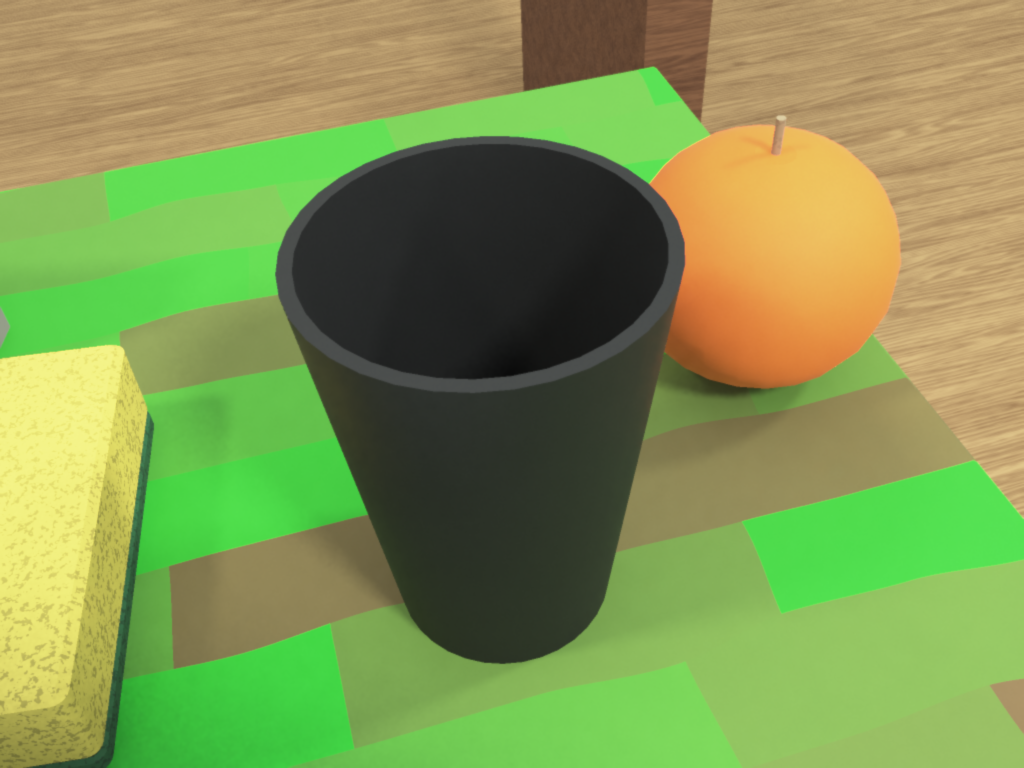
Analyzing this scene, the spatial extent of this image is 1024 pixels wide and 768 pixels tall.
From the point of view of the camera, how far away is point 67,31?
2039mm

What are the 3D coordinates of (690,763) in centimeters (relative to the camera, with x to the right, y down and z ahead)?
(3.9, 8.2, 22.9)

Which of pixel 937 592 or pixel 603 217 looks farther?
pixel 937 592

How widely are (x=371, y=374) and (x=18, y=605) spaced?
0.110m

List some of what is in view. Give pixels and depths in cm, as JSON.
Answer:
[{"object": "cup", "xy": [483, 300], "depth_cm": 24.2}]

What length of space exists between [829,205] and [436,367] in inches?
4.14

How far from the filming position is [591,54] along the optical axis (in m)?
1.388

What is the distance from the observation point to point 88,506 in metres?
0.245

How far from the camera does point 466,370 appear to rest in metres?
0.254

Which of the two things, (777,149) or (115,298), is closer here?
(777,149)

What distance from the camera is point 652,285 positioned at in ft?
0.672

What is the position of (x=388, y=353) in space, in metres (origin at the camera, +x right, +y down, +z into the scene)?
(-0.028, -0.007, 0.237)

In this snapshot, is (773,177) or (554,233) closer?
(554,233)

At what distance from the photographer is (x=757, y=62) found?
1.855 metres

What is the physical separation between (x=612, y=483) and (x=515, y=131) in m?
0.234

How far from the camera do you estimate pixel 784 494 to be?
11.03 inches

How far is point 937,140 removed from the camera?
5.455 ft

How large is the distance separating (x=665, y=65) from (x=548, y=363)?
3.463 ft
